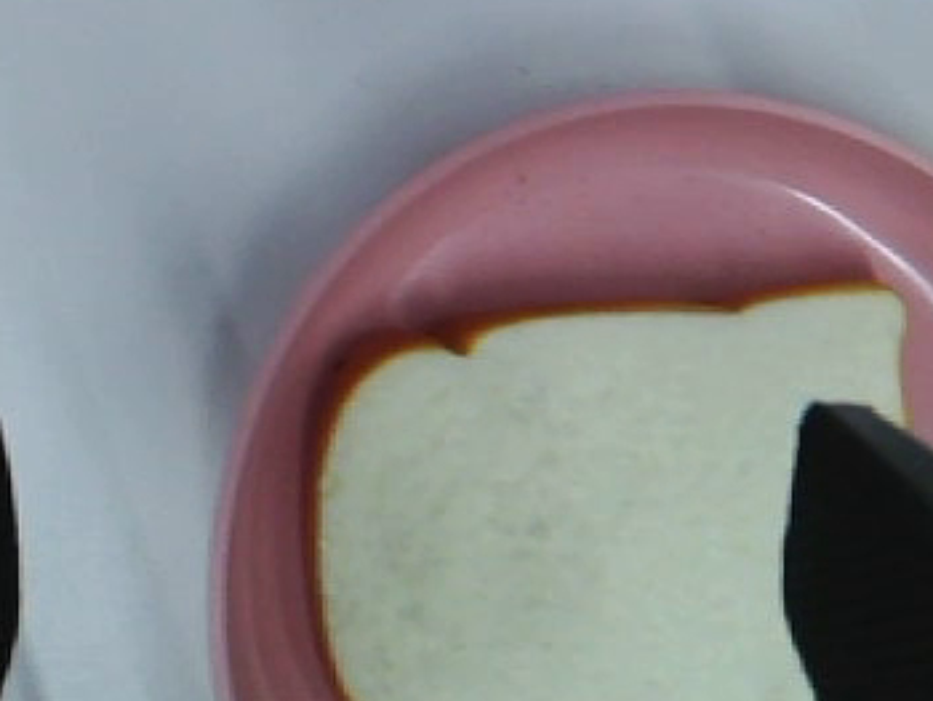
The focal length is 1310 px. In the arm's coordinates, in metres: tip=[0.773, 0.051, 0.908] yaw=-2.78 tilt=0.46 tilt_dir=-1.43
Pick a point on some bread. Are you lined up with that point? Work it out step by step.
Bread: pixel (603, 566)
Going straight down, the gripper lands at: (297, 371)
Gap right in the image ~ 0.064 m
Gap up in the image ~ -0.039 m
Image right, in the arm's axes = (cos(yaw), sin(yaw)) = (cos(-2.78), sin(-2.78)) = (-0.935, -0.354)
Image up, in the arm's axes = (-sin(yaw), cos(yaw)) = (0.354, -0.935)
Move = gap right * image right + gap up * image up = 0.064 * (-0.935, -0.354) + (-0.039) * (0.354, -0.935) = (-0.074, 0.014) m
Target = tip + move = (0.773, 0.051) + (-0.074, 0.014) = (0.699, 0.065) m
Distance to move = sqrt((-0.074)**2 + 0.014**2) = 0.075 m
Lined up (within 0.02 m)? 0.075 >= 0.02, so no
